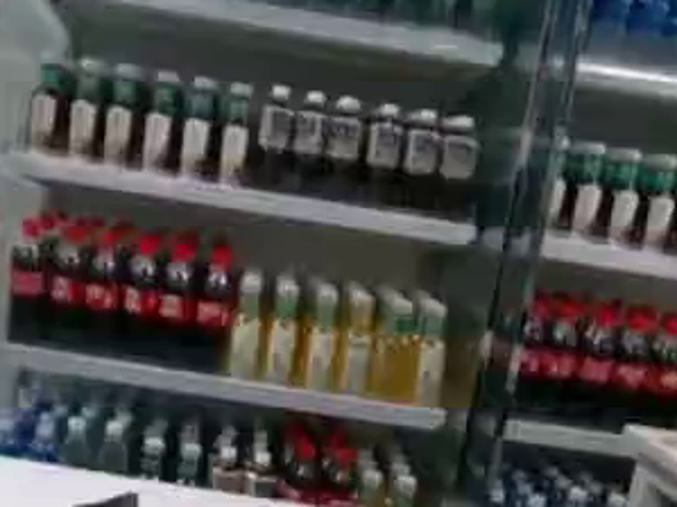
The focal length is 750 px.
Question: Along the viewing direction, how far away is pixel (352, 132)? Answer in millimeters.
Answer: approximately 1471 millimeters

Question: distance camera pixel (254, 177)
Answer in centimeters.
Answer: approximately 146.7 centimeters

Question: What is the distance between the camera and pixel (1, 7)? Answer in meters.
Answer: approximately 1.276 meters

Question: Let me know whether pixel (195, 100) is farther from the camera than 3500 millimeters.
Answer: no

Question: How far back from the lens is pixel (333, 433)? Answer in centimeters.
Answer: approximately 157.1 centimeters

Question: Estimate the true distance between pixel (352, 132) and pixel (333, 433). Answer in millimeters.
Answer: approximately 620 millimeters

